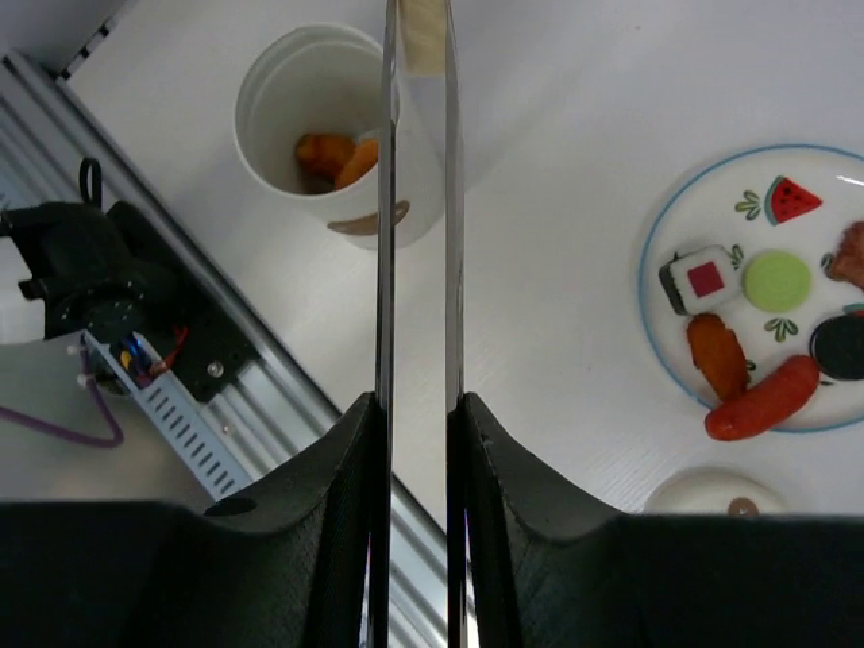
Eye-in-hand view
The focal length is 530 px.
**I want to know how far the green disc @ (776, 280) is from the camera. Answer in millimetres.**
381 mm.

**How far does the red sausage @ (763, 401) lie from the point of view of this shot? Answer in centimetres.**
35.1 cm.

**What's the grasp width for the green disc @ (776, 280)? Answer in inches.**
1.9 in.

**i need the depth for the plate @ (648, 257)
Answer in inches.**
15.6 in.

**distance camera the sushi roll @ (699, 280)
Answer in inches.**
14.6 in.

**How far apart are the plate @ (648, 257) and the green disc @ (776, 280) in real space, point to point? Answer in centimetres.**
9.1 cm.

